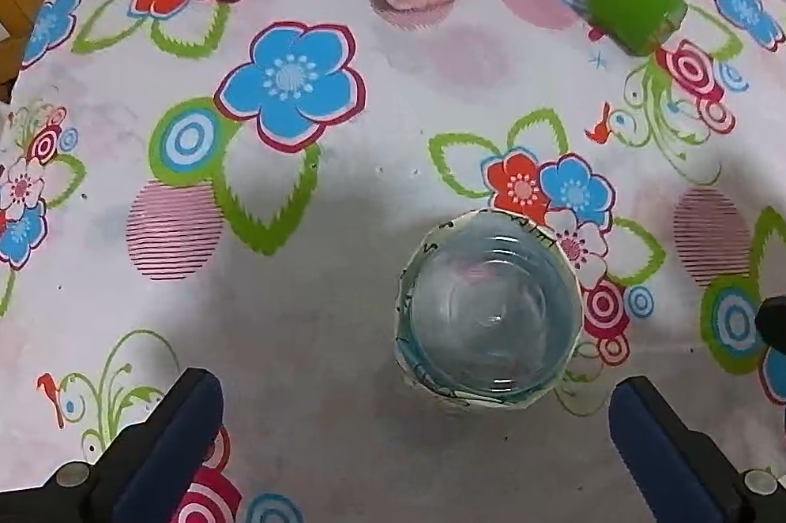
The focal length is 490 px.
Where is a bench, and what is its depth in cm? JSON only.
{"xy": [329, 176], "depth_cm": 23.7}
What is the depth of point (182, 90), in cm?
25.5
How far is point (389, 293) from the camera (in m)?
0.218
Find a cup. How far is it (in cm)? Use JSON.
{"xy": [491, 310], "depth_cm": 14.9}
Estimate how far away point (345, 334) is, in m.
0.211
